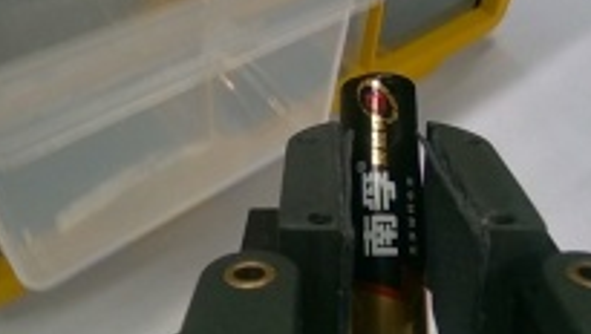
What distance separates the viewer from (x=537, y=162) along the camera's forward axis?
38.5cm

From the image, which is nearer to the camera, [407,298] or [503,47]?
[407,298]

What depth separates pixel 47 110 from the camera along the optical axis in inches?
4.93

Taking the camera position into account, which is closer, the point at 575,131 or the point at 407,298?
the point at 407,298

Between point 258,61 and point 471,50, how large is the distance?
30.7 cm

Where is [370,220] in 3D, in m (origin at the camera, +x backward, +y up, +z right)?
(-0.088, -0.007, 0.011)

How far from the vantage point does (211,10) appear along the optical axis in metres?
0.139

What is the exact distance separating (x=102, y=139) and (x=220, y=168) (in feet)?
0.158

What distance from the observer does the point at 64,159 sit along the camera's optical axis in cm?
16.1

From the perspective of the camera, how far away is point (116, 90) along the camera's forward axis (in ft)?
0.435

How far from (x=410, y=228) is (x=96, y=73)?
74mm

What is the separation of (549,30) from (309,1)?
0.383m

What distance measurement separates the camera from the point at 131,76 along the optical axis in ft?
0.437

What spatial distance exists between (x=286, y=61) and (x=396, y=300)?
12.2 centimetres

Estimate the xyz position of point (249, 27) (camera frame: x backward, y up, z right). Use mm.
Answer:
(-147, 33, -11)

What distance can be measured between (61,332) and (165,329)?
0.047m

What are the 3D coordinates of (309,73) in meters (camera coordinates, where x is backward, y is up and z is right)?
(-0.205, 0.031, 0.005)

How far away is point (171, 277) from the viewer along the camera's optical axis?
1.038 ft

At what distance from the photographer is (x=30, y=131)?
12.5cm

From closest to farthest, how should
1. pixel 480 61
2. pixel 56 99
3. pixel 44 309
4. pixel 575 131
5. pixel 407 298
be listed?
pixel 407 298 → pixel 56 99 → pixel 44 309 → pixel 575 131 → pixel 480 61

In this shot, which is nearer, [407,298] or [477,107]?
[407,298]

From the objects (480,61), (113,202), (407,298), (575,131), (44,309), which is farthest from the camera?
(480,61)

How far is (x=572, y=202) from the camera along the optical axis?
1.202ft
